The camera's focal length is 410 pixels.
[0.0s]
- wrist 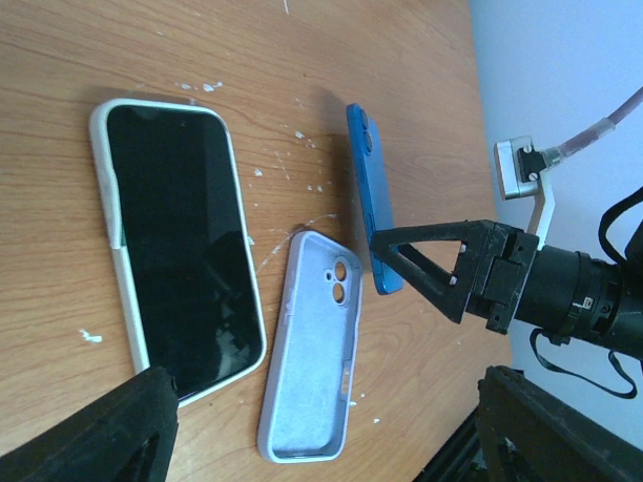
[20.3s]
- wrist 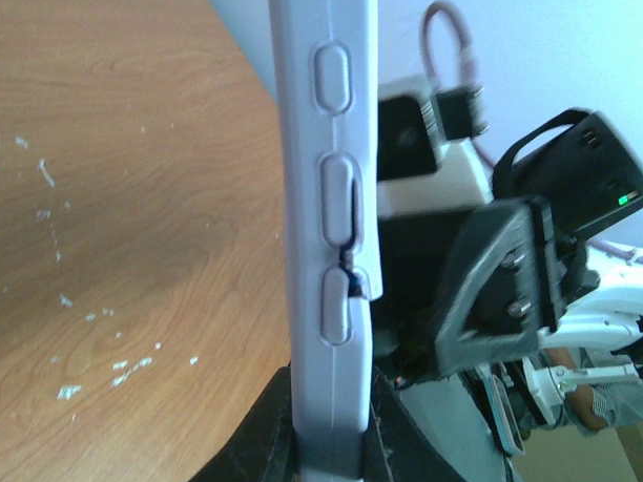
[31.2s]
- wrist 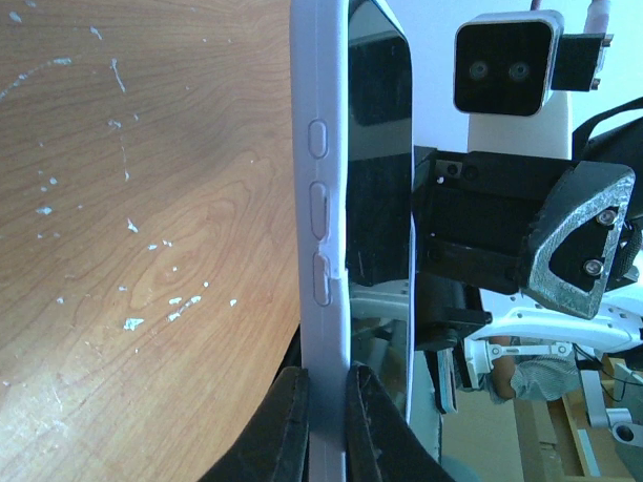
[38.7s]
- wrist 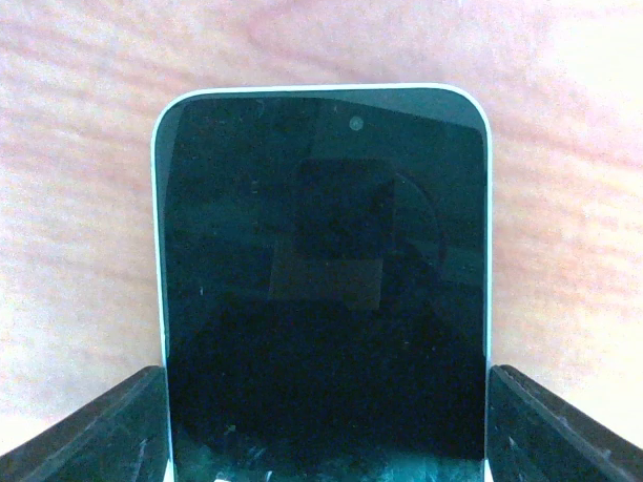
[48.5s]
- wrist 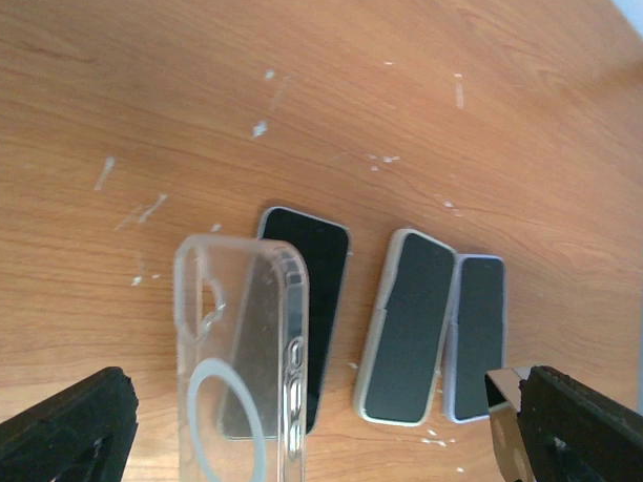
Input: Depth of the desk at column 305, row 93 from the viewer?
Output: About 28.8 centimeters.
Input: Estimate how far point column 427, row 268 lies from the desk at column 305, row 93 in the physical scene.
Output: About 16.7 centimeters.
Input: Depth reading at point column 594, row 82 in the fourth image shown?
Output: About 9.5 centimeters.
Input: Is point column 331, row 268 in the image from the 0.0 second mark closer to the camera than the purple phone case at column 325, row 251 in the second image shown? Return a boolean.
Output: False
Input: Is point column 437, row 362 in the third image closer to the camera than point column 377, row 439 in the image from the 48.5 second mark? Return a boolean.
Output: False
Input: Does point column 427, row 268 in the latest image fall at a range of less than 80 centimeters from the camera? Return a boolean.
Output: True
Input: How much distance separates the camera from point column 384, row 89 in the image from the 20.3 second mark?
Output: About 18.5 centimeters.
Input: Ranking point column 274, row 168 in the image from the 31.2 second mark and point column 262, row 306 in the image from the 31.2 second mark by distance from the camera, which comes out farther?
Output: Point column 274, row 168 in the image from the 31.2 second mark.
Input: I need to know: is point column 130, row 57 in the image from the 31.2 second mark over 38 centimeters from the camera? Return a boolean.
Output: False
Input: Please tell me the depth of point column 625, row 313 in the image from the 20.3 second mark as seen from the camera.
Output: About 39.1 centimeters.
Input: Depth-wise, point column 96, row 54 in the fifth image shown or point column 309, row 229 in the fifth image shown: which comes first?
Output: Point column 96, row 54 in the fifth image shown.
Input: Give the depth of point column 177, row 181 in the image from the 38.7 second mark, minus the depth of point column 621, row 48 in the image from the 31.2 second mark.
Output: -45.9 centimeters.
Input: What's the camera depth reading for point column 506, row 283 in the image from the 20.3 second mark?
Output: About 16.7 centimeters.
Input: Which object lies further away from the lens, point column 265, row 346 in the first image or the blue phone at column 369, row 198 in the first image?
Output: The blue phone at column 369, row 198 in the first image.
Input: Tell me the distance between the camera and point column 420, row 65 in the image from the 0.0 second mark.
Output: About 50.5 centimeters.
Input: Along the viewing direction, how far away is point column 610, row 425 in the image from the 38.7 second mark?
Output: About 10.1 centimeters.
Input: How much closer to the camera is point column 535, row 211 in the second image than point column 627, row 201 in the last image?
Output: 43.1 centimeters.
